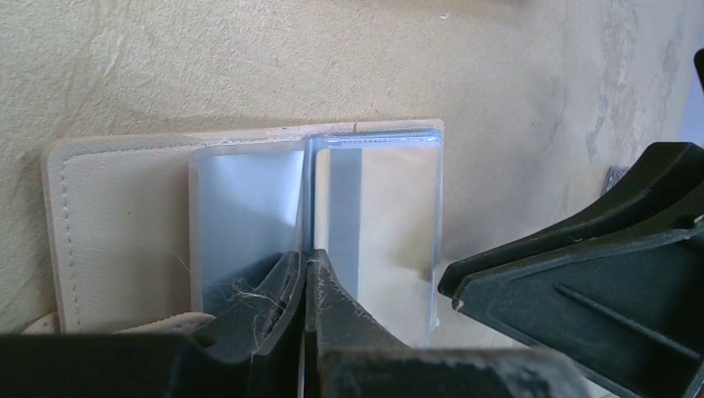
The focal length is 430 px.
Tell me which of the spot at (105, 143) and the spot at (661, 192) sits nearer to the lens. spot at (105, 143)
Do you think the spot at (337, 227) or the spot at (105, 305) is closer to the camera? spot at (105, 305)
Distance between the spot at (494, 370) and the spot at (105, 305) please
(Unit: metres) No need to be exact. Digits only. 0.11
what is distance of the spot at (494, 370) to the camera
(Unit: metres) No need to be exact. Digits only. 0.03
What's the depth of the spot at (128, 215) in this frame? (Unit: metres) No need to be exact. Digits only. 0.11
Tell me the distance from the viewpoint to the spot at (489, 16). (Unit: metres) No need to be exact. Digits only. 0.22
